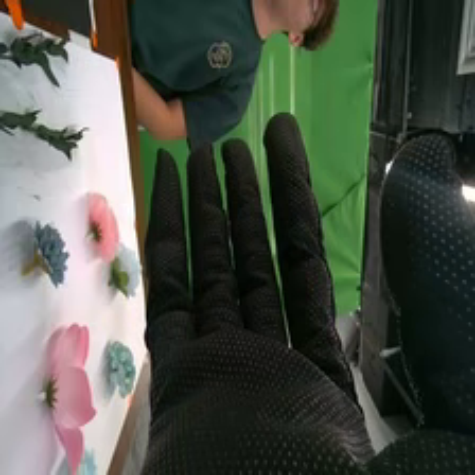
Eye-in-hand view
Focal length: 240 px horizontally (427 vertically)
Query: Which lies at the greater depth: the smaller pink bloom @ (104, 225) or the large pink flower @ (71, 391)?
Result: The smaller pink bloom
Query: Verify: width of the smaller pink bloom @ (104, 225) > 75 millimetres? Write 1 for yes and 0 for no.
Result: 0
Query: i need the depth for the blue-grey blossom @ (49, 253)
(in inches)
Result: 7.6 inches
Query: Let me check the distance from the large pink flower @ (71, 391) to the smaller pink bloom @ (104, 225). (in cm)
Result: 11.2 centimetres
